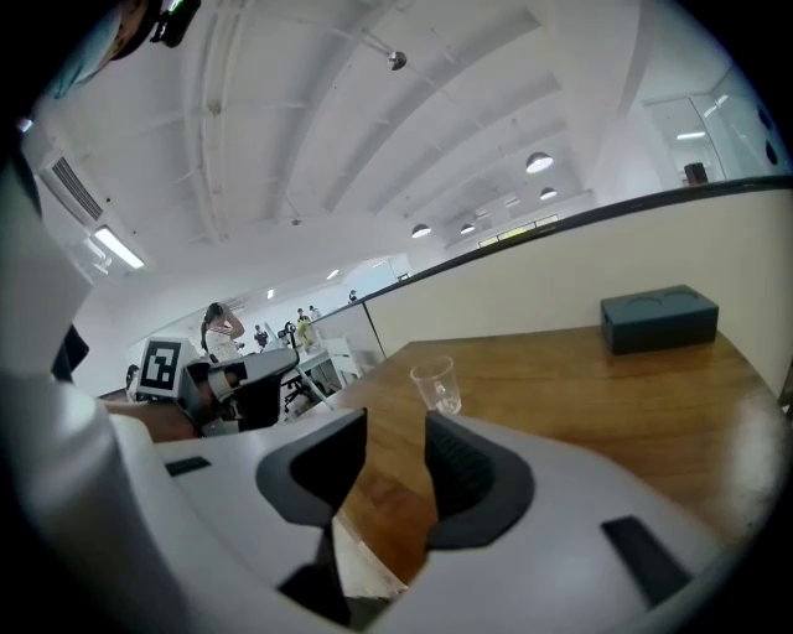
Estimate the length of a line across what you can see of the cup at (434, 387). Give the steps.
Actual size ≈ 7.0 cm
Edge pixels: (418, 390), (457, 383)
Size in pixels = sqrt((457 - 418)^2 + (390 - 383)^2) = 40 px
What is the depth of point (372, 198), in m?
4.423
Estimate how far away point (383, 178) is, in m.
3.804
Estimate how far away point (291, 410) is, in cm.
226.2
